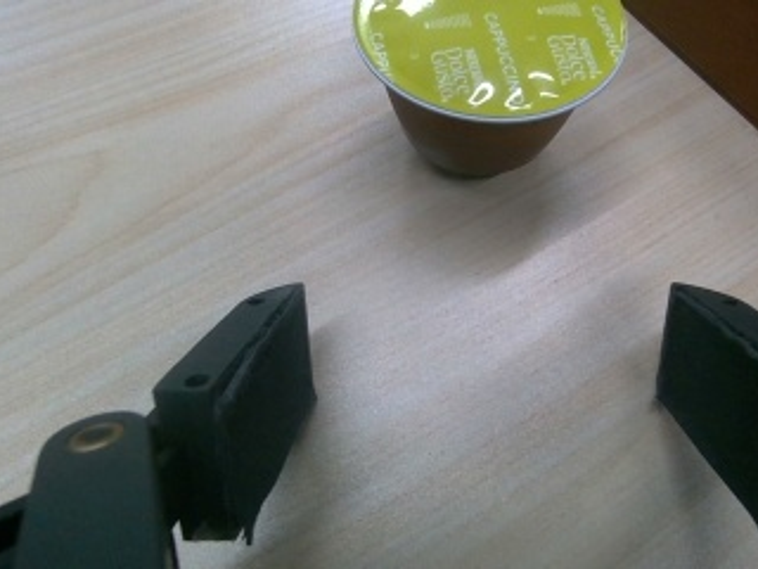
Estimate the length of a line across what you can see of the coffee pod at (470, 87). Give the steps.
True size ~ 4.0 cm
Edges: (387, 87), (605, 87)
Apparent size = 605 - 387 = 218 px
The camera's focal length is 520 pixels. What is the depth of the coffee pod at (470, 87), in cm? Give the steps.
Depth = focal length * true size / apparent size = 520 * 4.0 / 218 = 9.5 cm
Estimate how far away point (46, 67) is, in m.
0.140
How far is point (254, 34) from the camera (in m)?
0.147
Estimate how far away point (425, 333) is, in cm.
11.3
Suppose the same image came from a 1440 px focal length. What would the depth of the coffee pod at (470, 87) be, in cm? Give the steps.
Depth = focal length * true size / apparent size = 1440 * 4.0 / 218 = 26.4 cm
